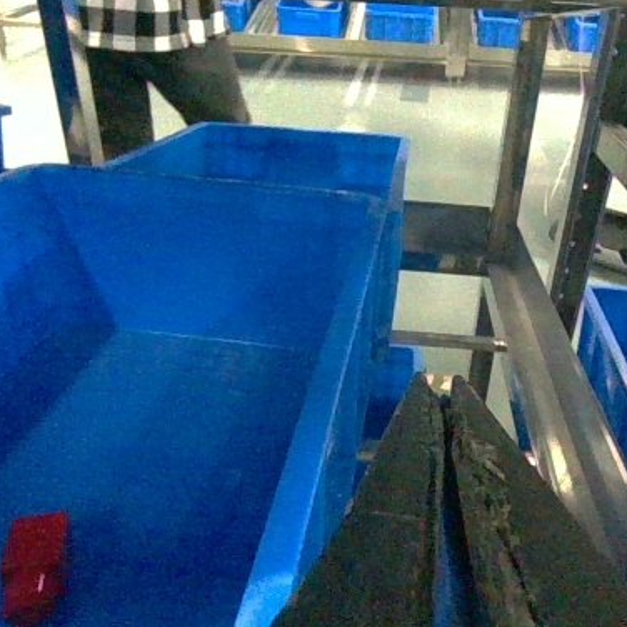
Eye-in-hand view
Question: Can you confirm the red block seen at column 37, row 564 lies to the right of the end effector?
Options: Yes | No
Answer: No

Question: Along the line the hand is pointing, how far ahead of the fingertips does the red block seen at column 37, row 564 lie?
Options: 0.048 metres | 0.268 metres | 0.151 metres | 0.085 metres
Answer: 0.151 metres

